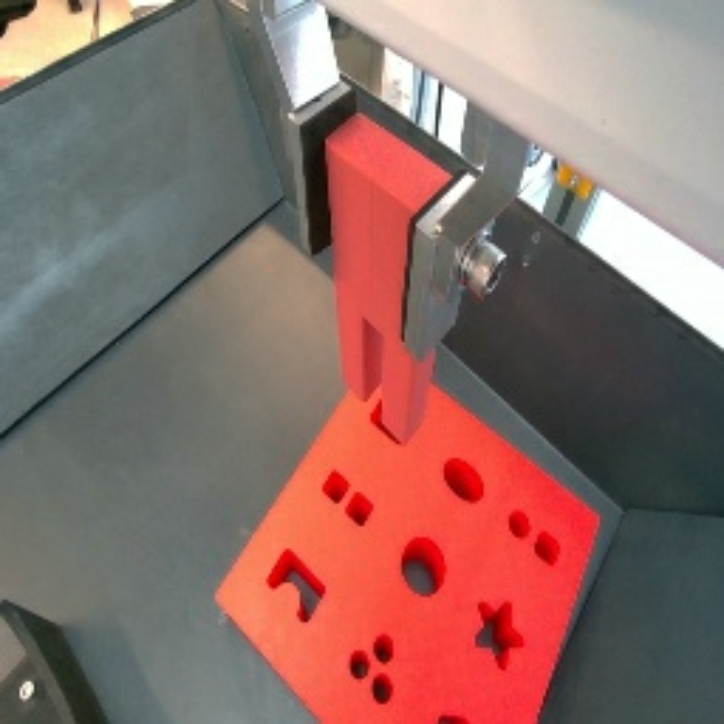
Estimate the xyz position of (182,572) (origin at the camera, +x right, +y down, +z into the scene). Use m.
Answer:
(-0.155, 0.143, 0.396)

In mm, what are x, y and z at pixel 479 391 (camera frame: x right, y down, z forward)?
(137, 25, 483)

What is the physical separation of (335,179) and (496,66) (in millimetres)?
70

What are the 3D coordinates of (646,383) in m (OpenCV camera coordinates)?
(0.250, 0.014, 0.375)

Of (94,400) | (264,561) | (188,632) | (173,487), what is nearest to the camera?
(264,561)

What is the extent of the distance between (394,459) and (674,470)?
0.805ft

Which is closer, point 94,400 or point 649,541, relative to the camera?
point 649,541

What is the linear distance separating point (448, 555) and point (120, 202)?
44.7 cm

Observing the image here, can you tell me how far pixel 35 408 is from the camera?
460 millimetres

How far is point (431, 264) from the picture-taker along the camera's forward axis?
113mm

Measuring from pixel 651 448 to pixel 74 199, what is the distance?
1.984ft

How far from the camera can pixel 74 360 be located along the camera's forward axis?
474 millimetres

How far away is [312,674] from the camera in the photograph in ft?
1.050

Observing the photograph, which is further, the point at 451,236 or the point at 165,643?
the point at 165,643

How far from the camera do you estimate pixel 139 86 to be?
506mm

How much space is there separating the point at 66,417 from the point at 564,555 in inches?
19.27

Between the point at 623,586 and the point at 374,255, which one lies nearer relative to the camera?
the point at 374,255

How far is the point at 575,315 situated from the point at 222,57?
0.476 meters

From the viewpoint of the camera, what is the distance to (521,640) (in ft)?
1.098

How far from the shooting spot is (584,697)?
0.338 meters

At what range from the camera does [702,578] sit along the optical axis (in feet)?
1.125

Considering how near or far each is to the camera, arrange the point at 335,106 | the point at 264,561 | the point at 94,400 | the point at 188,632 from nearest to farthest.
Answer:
the point at 335,106 < the point at 264,561 < the point at 188,632 < the point at 94,400

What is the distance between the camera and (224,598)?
34.0 cm
